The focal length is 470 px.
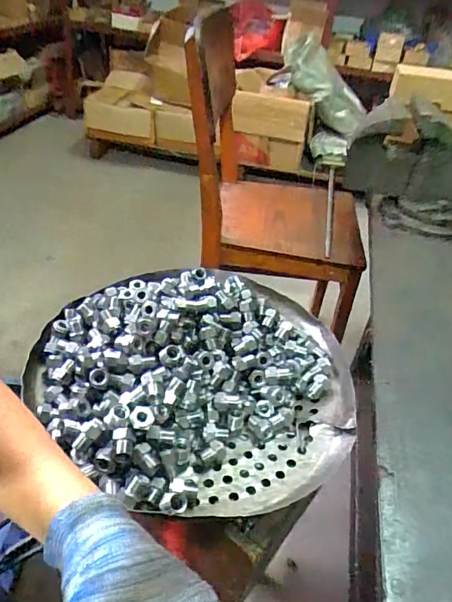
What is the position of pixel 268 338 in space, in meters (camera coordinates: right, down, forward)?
(0.055, 0.049, 0.609)

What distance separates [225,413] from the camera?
54.4 cm

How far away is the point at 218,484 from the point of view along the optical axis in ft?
1.588

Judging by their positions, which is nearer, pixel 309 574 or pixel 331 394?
pixel 331 394

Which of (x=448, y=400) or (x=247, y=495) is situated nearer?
(x=247, y=495)

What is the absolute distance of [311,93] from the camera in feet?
7.878

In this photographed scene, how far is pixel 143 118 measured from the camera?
8.327 feet

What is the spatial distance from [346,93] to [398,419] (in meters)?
2.347

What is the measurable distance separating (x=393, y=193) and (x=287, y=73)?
164.6 cm

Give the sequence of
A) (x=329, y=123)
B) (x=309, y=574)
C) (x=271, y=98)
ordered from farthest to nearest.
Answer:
(x=329, y=123)
(x=271, y=98)
(x=309, y=574)

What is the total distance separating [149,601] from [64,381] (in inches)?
13.33

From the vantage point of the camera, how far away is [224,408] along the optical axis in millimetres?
537

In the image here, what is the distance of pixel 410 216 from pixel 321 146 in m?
1.623

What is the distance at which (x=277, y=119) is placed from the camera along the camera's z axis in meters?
2.287

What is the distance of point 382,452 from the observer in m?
0.479

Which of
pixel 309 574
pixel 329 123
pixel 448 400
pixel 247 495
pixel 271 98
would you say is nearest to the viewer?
pixel 247 495

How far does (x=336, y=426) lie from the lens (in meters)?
0.537

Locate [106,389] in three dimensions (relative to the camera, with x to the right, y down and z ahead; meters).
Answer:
(-0.132, 0.097, 0.510)

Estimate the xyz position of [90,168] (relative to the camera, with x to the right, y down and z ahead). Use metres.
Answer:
(-0.746, -0.731, 2.559)

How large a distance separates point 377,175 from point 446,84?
23.7 centimetres

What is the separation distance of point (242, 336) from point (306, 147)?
204.2 centimetres

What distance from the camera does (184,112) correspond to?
239.6 centimetres

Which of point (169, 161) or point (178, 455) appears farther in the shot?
point (169, 161)
